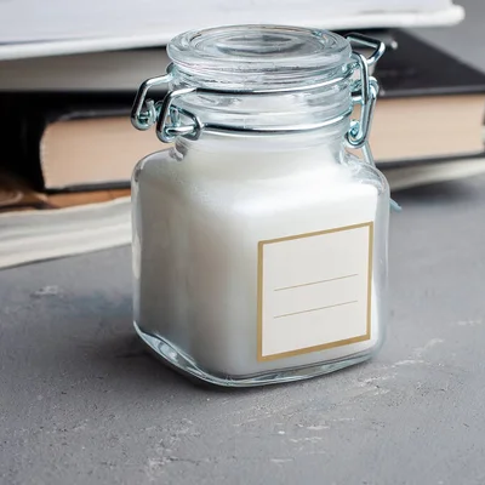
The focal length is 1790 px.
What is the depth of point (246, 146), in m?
0.444
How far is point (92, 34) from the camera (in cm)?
51.8
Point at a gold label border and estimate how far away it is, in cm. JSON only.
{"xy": [261, 295], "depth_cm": 44.3}
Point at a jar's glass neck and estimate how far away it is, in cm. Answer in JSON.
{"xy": [268, 148], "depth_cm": 44.4}
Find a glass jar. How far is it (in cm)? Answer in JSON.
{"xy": [261, 207], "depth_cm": 43.7}
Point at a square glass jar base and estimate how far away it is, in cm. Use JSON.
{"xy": [250, 380], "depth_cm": 45.3}
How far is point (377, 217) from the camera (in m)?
0.460
